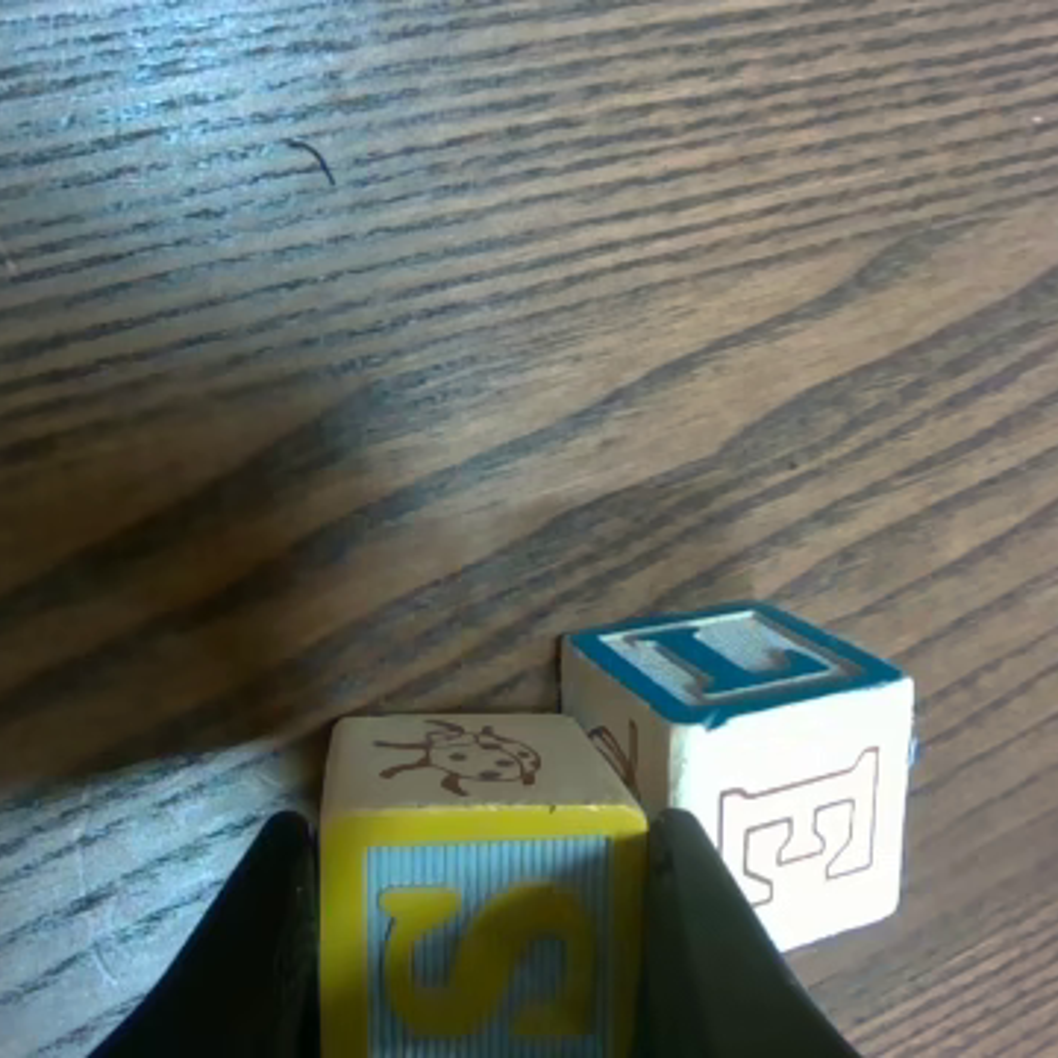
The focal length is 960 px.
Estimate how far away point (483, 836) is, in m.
0.081
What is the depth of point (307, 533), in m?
0.110
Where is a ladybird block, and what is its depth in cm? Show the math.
Location: (483, 821)
Endpoints: (324, 886), (642, 886)
Apparent span = 642 - 324 = 318 px
Real span ≈ 2.8 cm
Distance from the camera = focal length * real span / apparent span = 960 * 2.8 / 318 = 8.5 cm
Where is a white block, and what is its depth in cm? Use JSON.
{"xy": [745, 718], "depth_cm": 9.8}
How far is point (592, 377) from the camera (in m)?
0.117
